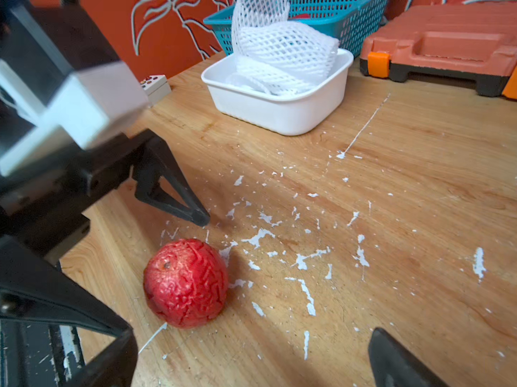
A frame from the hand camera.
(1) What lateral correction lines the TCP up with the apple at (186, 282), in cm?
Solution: 5 centimetres left.
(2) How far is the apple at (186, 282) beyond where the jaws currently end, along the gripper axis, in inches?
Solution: 3 inches.
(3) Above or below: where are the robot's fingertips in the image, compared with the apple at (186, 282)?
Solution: Below.
